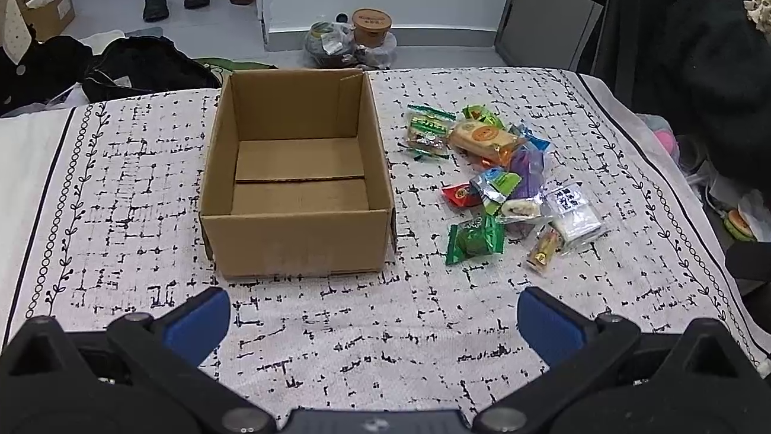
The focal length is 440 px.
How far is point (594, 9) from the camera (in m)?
1.170
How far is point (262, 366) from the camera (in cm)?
33.3
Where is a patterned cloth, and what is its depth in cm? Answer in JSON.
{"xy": [418, 334], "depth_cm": 34.9}
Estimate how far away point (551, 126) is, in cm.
59.4
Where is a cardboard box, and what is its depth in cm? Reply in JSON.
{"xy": [296, 194], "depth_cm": 47.0}
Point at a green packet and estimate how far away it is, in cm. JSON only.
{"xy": [474, 238], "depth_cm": 41.6}
